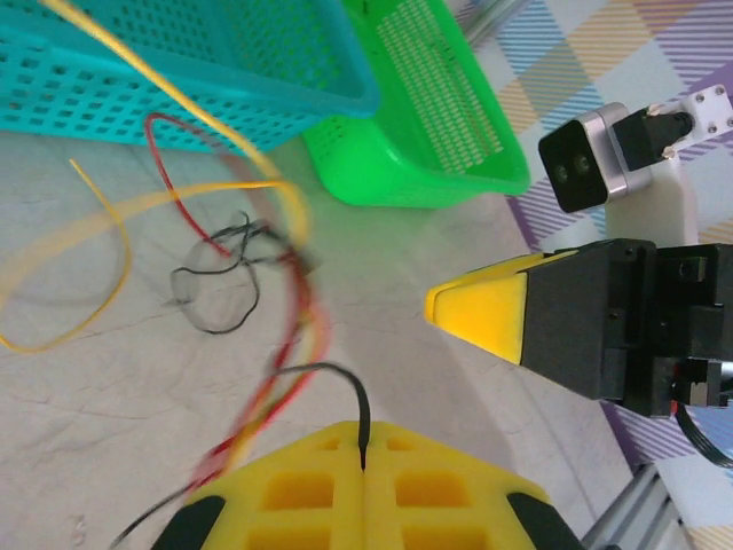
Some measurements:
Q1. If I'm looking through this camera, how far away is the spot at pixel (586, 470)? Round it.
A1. around 19 inches

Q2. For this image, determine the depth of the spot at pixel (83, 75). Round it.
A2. around 8 inches

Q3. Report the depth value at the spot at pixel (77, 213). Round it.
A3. around 10 inches

